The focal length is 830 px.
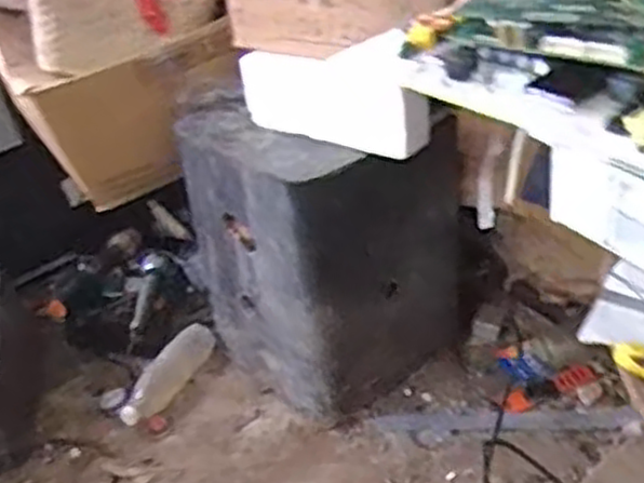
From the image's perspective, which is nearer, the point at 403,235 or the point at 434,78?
the point at 434,78

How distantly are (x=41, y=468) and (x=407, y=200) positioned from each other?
640 mm

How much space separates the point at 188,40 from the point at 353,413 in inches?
22.91

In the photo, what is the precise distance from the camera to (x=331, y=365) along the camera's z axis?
3.716ft

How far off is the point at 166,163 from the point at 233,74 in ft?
0.637

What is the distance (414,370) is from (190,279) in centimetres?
43.2

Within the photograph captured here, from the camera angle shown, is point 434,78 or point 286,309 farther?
point 286,309

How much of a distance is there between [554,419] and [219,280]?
1.758ft

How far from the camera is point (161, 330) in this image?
1364mm

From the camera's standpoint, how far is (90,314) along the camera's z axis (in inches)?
53.37

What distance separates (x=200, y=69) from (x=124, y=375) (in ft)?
1.612

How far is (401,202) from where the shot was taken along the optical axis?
110.6cm

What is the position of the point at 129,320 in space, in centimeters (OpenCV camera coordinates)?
(-31.9, 13.3, 138.0)

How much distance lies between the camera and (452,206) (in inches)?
45.63

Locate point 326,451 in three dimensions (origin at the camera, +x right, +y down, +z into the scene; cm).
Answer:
(0.7, 30.0, 116.5)

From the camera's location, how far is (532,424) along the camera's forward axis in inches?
45.57

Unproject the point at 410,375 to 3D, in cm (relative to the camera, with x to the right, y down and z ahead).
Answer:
(13.4, 20.4, 123.8)

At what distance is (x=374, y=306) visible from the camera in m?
1.162

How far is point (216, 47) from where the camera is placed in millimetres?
1197

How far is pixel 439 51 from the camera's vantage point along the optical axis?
66.0cm
